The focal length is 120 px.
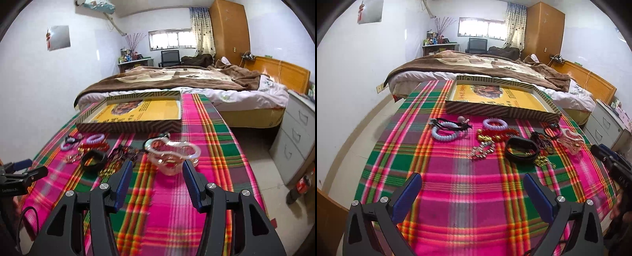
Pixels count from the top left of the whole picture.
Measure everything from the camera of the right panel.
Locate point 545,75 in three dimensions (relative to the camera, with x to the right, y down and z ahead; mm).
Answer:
(961, -821, 1239)

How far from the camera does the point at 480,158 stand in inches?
7.78

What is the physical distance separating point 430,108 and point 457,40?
113.28 inches

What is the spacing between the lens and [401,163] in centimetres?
17.4

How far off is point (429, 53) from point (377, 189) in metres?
2.833

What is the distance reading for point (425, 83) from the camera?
44.5cm

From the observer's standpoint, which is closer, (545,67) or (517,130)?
(517,130)

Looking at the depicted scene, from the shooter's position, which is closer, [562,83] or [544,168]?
[544,168]

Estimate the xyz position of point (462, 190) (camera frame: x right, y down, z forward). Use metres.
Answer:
(-0.015, 0.072, 0.154)

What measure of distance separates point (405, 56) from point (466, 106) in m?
2.082

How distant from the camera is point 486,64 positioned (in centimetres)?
103.1

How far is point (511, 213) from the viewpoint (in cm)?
13.2

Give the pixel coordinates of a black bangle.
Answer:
(522, 150)

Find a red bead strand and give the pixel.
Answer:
(502, 134)

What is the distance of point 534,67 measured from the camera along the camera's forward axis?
4.702 feet

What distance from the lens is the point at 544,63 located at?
1.657 meters

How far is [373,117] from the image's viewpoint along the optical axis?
1.070 meters

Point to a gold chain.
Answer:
(543,160)

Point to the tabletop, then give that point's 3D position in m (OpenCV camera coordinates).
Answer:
(455, 197), at (-0.024, 0.079, 0.146)

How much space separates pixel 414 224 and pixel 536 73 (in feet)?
5.812

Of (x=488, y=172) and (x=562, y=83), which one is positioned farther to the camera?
(x=562, y=83)

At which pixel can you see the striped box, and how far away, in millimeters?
(502, 112), 278 millimeters
